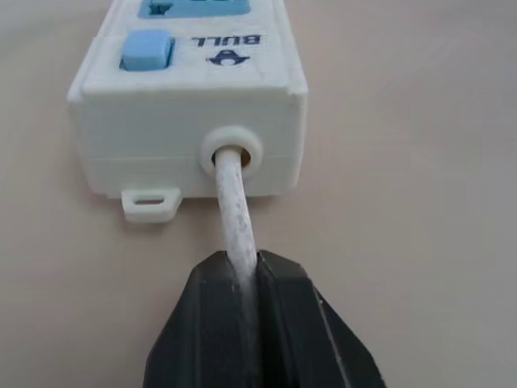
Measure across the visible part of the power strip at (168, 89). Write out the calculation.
True span ≈ 6.1 cm
Opposite edges: (72, 112), (299, 58)
Span in pixels = √((299 - 72)² + (112 - 58)²) = 233 px
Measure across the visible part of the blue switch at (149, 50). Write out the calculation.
True span ≈ 1.3 cm
Opposite edges: (123, 50), (172, 50)
Span in pixels = 172 - 123 = 49 px
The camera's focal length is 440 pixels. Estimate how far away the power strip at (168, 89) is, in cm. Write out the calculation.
Distance = focal length × true span / span in pixels = 440 × 6.1 / 233 = 11.5 cm
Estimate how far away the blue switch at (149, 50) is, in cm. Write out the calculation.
Distance = focal length × true span / span in pixels = 440 × 1.3 / 49 = 11.7 cm
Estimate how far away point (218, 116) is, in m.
0.11
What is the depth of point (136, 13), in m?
0.14
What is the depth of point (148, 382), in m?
0.06
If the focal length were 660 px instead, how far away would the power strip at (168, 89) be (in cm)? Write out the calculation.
Distance = focal length × true span / span in pixels = 660 × 6.1 / 233 = 17.3 cm
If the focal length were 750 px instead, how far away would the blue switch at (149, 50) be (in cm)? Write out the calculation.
Distance = focal length × true span / span in pixels = 750 × 1.3 / 49 = 19.9 cm
